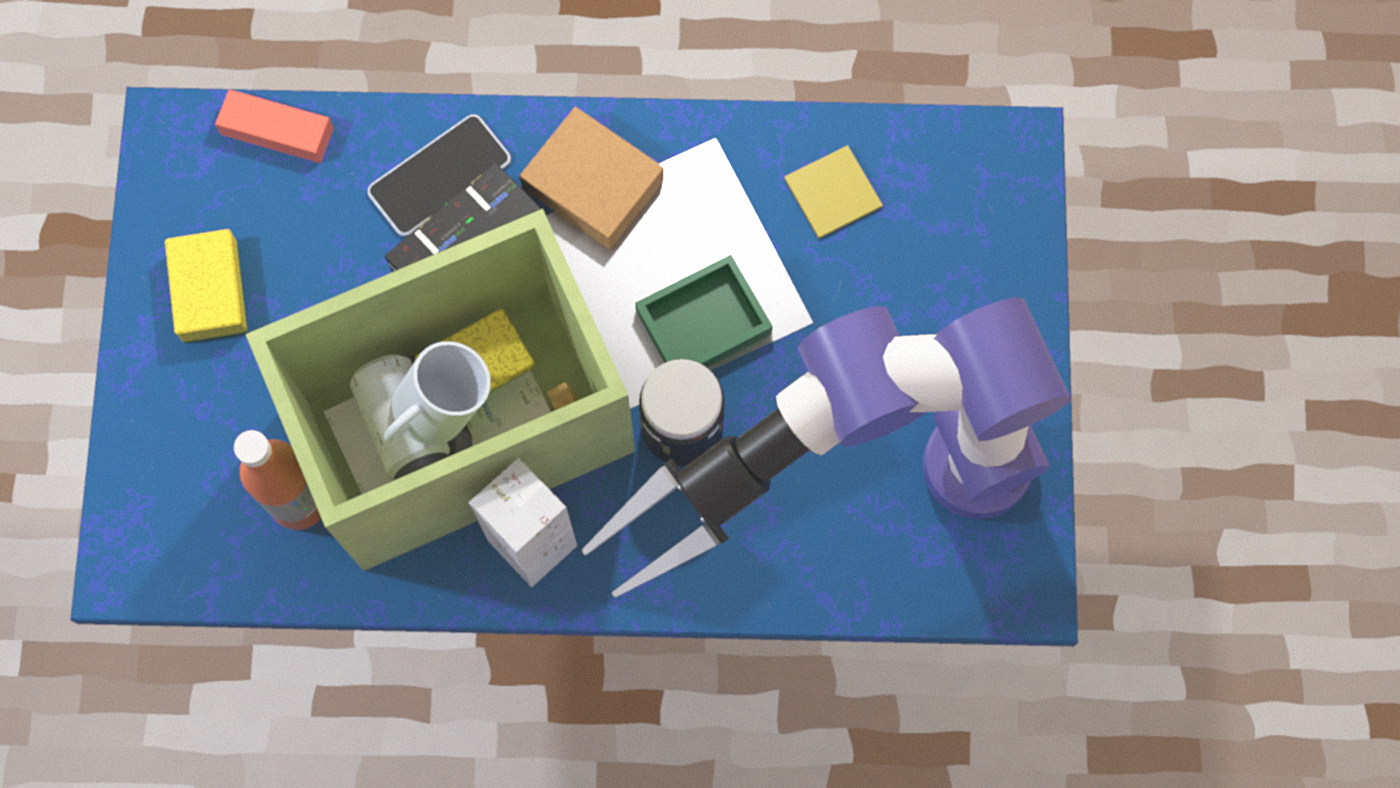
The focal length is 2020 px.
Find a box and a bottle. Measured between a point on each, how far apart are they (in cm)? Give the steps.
Box: at (592, 177), depth ≈ 211.5 cm
Bottle: at (276, 480), depth ≈ 189.6 cm
Difference in the image plane ≈ 41.9 cm
Depth difference = 211.5 − 189.6 = 21.9 cm
Straight-line distance = √(difference in the image plane² + depth difference²) = √(41.9² + 21.9²) = 47.3 cm
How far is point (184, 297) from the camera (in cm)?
207.8
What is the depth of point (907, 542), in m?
2.05
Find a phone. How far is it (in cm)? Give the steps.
Pixel: (436, 174)
Edge pixels: (383, 214), (494, 136)
Apparent size = √((494 − 383)² + (214 − 136)²) = 136 px
Real size ≈ 14.5 cm
Depth = focal length × real size / apparent size = 2020 × 14.5 / 136 = 215.4 cm
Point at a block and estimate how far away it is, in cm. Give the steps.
Pixel: (274, 126)
Edge pixels: (221, 111), (328, 141)
Apparent size = √((328 − 221)² + (141 − 111)²) = 111 px
Real size ≈ 11.9 cm
Depth = focal length × real size / apparent size = 2020 × 11.9 / 111 = 216.6 cm
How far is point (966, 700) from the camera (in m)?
2.93
